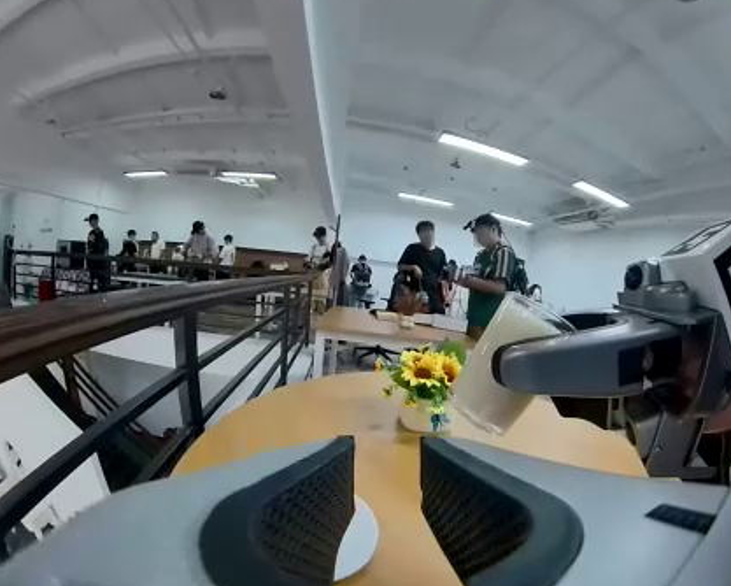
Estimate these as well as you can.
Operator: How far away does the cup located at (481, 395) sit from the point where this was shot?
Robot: 14.0 centimetres.
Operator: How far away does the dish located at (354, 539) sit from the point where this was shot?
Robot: 24.6 centimetres.
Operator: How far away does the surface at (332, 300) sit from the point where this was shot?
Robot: 286.3 centimetres.
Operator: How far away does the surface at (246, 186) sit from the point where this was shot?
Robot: 555.6 centimetres.
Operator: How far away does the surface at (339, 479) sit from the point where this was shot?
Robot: 8.4 centimetres.
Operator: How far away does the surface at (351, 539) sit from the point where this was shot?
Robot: 24.6 centimetres.
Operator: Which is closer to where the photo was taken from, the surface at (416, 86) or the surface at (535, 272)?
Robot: The surface at (416, 86).
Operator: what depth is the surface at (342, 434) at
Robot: 49.0 centimetres.
